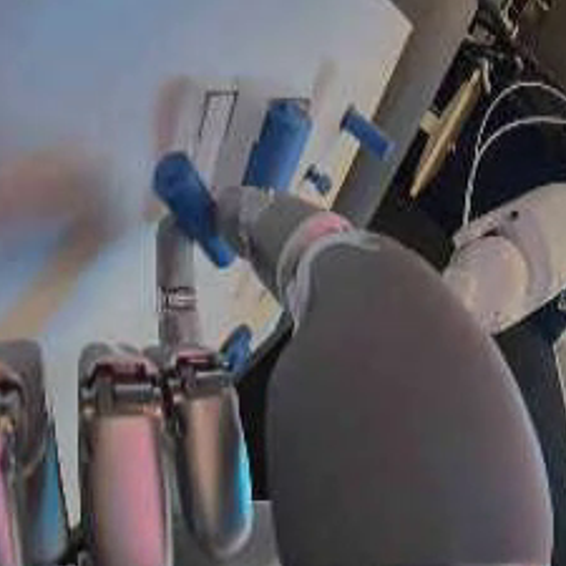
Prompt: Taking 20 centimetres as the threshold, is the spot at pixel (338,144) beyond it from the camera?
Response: Yes

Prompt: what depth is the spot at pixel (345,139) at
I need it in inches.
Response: 11.6

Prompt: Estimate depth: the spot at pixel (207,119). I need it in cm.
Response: 13.6

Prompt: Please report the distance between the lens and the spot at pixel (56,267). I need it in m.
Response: 0.109

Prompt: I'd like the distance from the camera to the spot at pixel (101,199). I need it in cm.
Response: 11.3

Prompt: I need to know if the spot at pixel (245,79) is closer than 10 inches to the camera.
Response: Yes

